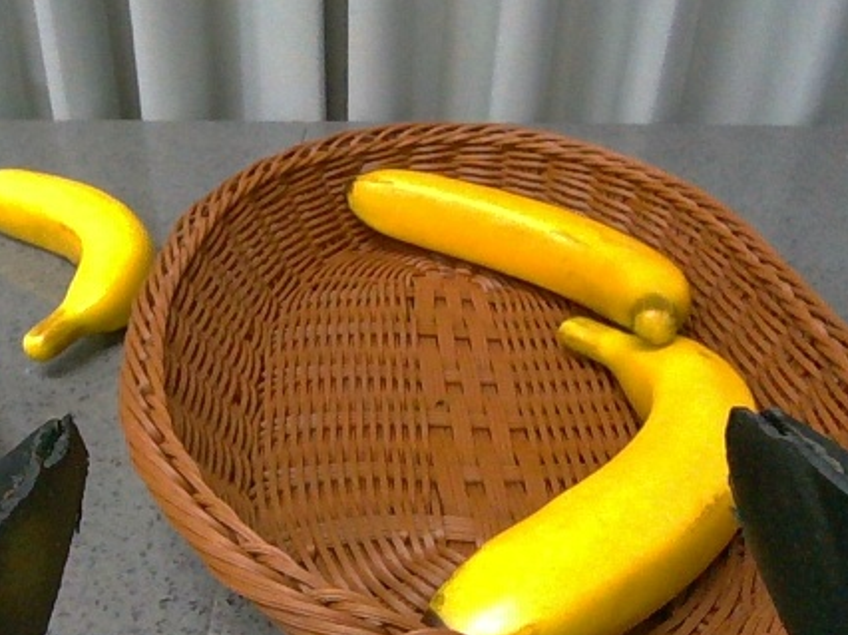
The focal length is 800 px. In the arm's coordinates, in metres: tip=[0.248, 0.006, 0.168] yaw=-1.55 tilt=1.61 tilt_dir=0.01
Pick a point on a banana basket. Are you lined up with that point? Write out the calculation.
Banana basket: pixel (160, 373)
Spot straight below the gripper: below the image
Offset right in the image ≈ -0.062 m
Offset up in the image ≈ 0.137 m
Image right, in the arm's axes = (cos(yaw), sin(yaw)) = (cos(-1.55), sin(-1.55)) = (0.021, -1.000)
Image up, in the arm's axes = (-sin(yaw), cos(yaw)) = (1.000, 0.021)
Move = offset right * image right + offset up * image up = -0.062 * (0.021, -1.000) + 0.137 * (1.000, 0.021) = (0.136, 0.065) m
Target = tip + move = (0.248, 0.006) + (0.136, 0.065) = (0.384, 0.071) m
Distance to move = sqrt(0.136^2 + 0.065^2) = 0.151 m
Lined up (within 0.02 m)? 0.151 >= 0.02, so no
